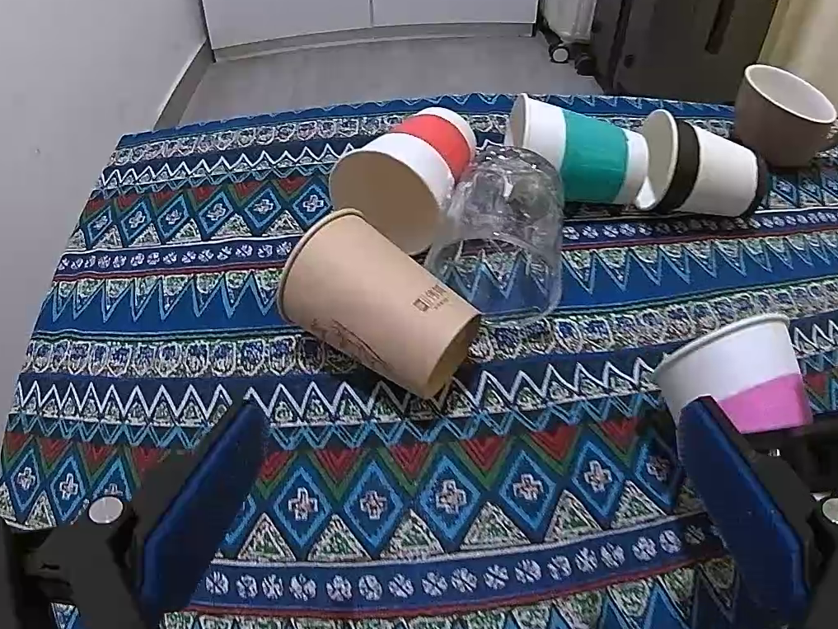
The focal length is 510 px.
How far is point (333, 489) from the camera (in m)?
0.22
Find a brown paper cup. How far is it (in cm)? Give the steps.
Location: (352, 288)
Edge pixels: (346, 353), (408, 257)
Size in pixels = sqrt((408 - 346)^2 + (353 - 257)^2) = 114 px
True size: about 5.5 cm
Depth = focal length * true size / size in pixels = 510 * 5.5 / 114 = 24.6 cm
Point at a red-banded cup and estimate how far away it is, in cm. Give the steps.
Location: (398, 181)
Edge pixels: (359, 148), (451, 192)
Size in pixels = sqrt((451 - 359)^2 + (192 - 148)^2) = 102 px
True size: about 5.8 cm
Depth = focal length * true size / size in pixels = 510 * 5.8 / 102 = 29.0 cm
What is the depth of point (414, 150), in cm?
28.7
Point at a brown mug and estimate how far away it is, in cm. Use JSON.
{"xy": [787, 121], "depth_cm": 37.5}
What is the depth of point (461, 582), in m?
0.20
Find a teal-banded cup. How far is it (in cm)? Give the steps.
Location: (599, 158)
Edge pixels: (570, 200), (596, 118)
Size in pixels = sqrt((596 - 570)^2 + (200 - 118)^2) = 86 px
True size: about 5.9 cm
Depth = focal length * true size / size in pixels = 510 * 5.9 / 86 = 35.0 cm
